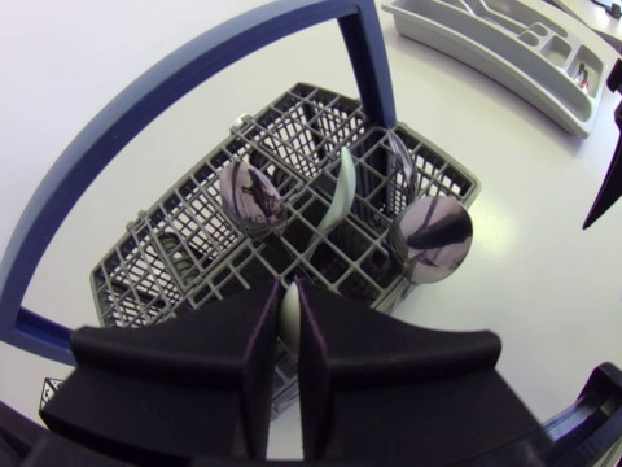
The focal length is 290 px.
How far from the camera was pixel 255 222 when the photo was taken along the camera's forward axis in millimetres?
132

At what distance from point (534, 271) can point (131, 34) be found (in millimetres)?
690

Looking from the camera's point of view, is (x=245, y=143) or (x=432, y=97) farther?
(x=432, y=97)

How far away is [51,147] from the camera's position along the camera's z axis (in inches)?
15.29

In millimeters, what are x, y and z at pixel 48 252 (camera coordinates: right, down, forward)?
(-459, 45, 365)

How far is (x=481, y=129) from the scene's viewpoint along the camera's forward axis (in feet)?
0.935

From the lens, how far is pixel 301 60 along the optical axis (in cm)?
40.5

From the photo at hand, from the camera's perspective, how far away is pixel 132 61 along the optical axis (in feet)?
1.361

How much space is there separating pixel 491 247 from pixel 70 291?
20.63 inches

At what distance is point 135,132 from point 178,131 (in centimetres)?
39.0

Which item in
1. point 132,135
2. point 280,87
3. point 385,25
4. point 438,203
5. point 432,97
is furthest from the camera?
point 385,25

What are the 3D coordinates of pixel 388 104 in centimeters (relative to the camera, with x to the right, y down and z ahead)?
(4.3, -6.9, 14.5)

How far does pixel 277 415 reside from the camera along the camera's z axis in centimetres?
20.9

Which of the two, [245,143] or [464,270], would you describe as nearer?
[245,143]

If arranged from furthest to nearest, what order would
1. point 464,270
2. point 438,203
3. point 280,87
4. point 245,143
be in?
point 280,87
point 464,270
point 245,143
point 438,203

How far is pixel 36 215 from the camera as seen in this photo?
0.175ft

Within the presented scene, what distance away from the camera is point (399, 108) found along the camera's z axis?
1.054 ft

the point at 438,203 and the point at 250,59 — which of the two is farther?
the point at 250,59

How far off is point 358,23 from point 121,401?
5.35 inches

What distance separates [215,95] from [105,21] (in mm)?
274

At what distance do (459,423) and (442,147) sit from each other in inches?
12.02

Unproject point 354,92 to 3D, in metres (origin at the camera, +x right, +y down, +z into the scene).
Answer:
(0.059, -0.181, 0.348)

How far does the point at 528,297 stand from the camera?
0.206 meters
